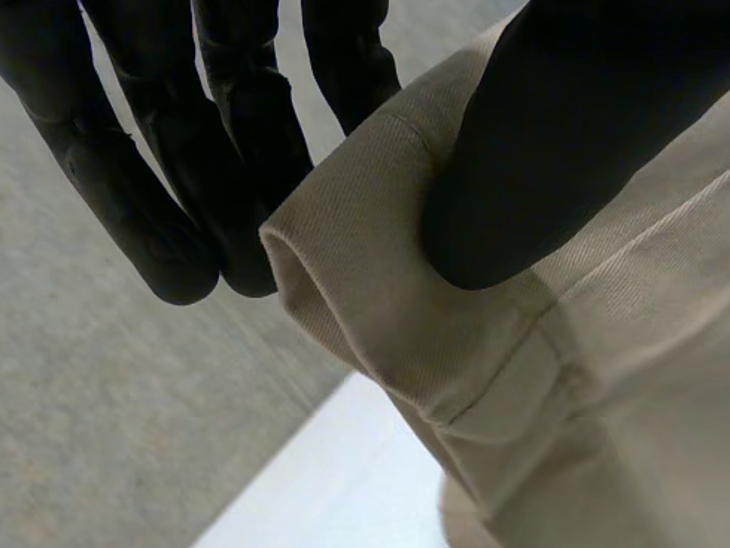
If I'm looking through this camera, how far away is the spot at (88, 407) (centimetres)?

I'd estimate 61.0 cm.

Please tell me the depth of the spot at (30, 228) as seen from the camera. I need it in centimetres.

It's about 58.7 cm away.

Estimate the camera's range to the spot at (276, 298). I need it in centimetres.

Maybe 73.5 cm.

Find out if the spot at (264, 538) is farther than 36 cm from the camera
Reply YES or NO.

YES.

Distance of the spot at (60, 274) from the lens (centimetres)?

The spot at (60, 274) sits about 60.1 cm away.

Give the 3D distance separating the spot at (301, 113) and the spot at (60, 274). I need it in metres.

roughly 0.361 m

